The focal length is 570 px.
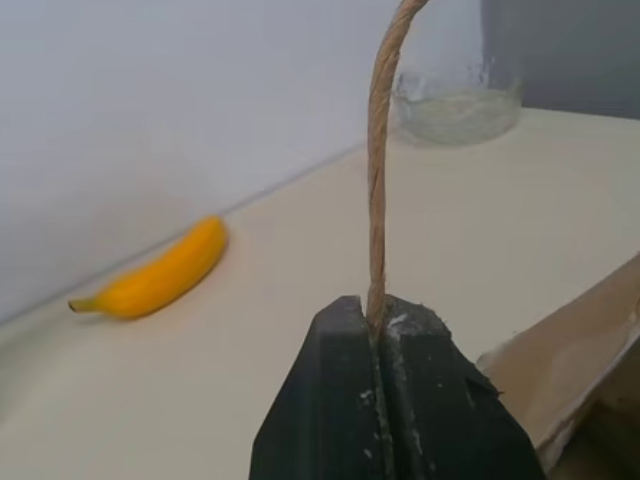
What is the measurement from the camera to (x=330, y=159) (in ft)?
2.436

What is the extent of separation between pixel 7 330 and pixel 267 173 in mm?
326

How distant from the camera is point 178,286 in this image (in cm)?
51.0

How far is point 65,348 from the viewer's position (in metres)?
0.481

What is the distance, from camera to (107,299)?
0.490 m

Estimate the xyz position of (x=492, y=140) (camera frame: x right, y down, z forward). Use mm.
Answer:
(210, -121, 698)

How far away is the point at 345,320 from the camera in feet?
0.265

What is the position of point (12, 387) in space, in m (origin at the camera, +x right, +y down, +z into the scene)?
(-0.246, 0.118, 0.447)

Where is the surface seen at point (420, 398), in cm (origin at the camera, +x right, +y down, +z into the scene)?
(1.2, 1.8, 6.5)

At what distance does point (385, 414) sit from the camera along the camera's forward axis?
6.6 centimetres

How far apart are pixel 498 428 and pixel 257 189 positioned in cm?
63.6

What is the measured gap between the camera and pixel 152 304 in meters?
0.496

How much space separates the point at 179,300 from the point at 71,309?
11.3 cm

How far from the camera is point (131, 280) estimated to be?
0.496 m

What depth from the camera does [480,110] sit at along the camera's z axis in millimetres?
696
